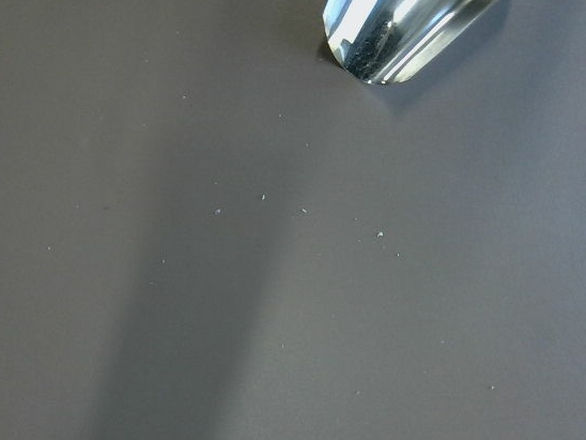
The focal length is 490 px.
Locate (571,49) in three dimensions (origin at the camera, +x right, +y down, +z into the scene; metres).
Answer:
(0.174, -0.107, 0.312)

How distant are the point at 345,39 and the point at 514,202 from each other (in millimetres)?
149

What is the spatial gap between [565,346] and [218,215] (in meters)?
0.239

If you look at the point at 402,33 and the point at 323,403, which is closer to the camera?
the point at 402,33

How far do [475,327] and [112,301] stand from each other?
9.64 inches

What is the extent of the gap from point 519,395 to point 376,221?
0.474ft

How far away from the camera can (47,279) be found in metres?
0.345

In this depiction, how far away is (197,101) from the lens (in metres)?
0.332

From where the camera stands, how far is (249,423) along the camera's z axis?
337mm

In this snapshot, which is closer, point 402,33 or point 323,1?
point 402,33

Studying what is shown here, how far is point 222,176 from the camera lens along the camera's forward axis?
1.090 ft

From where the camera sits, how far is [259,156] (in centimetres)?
33.0

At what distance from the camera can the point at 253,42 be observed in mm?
327

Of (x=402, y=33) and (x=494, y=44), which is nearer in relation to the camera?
(x=402, y=33)

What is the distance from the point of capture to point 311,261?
0.330 metres

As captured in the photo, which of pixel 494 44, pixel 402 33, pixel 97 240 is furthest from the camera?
pixel 97 240

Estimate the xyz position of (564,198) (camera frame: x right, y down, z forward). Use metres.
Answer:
(0.171, -0.014, 0.316)

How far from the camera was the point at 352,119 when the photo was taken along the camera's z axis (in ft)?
1.064

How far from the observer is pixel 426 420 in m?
0.328

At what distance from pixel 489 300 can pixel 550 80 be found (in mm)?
144

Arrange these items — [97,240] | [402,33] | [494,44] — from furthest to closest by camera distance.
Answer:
[97,240] → [494,44] → [402,33]

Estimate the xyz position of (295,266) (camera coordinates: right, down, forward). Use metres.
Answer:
(0.002, 0.031, 0.331)

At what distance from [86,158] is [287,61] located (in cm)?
15.4
